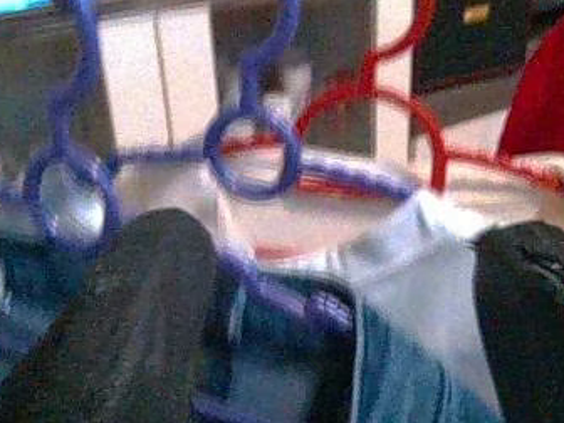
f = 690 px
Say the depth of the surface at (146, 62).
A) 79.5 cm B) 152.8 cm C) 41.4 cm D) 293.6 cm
A
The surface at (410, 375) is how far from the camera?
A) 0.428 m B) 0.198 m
B
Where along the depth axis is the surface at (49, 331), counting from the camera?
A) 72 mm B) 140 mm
A
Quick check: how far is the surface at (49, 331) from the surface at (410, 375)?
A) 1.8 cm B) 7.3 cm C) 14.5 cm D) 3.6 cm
C
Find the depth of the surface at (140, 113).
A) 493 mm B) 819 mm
B
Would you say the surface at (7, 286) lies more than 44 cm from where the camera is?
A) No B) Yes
A
